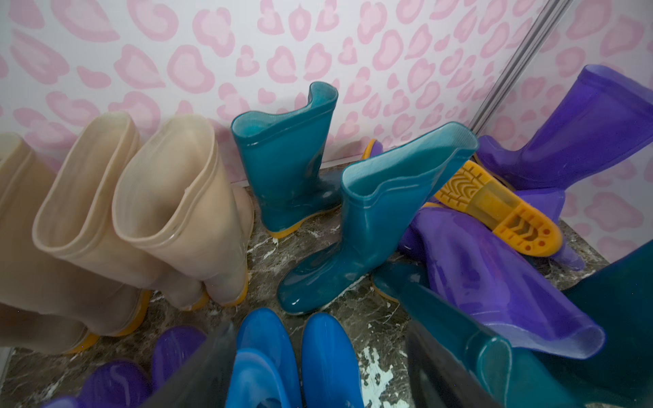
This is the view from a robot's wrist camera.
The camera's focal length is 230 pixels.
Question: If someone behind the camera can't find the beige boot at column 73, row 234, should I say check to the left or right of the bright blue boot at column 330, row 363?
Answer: left

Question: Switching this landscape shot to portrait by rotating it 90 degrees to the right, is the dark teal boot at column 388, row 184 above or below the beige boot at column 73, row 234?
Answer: below

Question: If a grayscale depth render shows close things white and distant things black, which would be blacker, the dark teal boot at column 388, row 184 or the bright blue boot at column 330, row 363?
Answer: the bright blue boot

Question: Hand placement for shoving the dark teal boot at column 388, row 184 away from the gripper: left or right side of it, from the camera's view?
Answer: left

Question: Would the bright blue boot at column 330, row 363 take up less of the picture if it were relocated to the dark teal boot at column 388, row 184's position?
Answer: no

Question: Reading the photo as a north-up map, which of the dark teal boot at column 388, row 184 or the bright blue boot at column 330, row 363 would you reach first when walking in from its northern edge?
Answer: the dark teal boot

